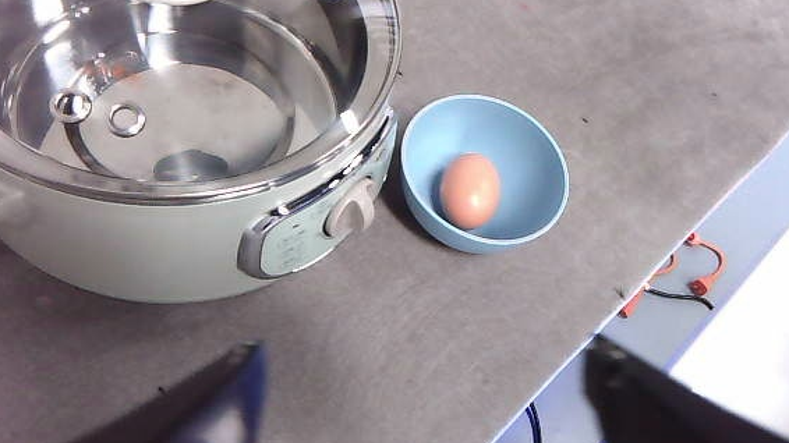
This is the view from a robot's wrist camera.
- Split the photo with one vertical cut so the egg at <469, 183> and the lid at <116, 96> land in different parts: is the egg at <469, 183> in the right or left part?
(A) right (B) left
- A
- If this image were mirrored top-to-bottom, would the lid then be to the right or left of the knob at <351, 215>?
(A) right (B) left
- B
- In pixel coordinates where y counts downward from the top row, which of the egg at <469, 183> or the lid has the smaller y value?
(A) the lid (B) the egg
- A
